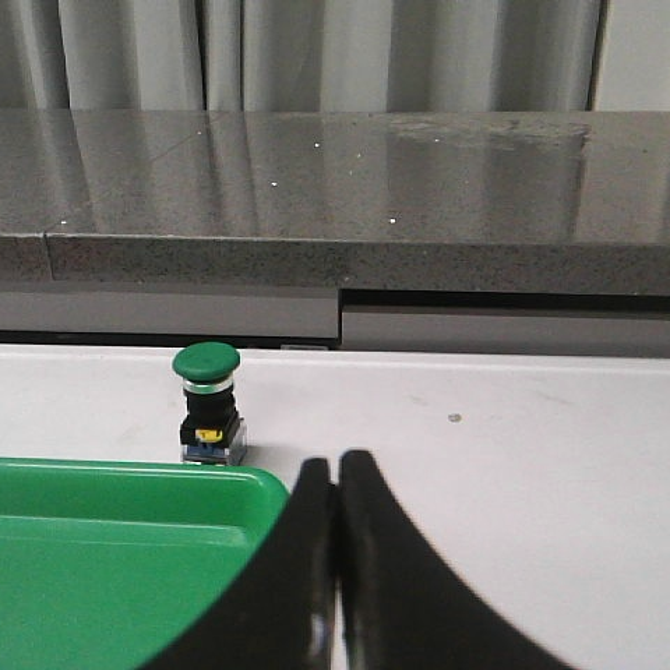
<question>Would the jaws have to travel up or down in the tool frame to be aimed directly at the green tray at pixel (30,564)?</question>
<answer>down</answer>
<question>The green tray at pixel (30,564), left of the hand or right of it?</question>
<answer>left</answer>
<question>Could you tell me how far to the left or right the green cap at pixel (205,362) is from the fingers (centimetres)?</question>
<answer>7.5 centimetres to the left</answer>
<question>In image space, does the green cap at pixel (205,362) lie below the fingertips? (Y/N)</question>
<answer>N</answer>
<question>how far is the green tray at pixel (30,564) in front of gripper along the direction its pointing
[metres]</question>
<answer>0.188 metres</answer>
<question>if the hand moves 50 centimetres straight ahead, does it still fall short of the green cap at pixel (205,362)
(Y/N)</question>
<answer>N</answer>
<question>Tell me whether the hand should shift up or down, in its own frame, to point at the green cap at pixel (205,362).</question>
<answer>down</answer>
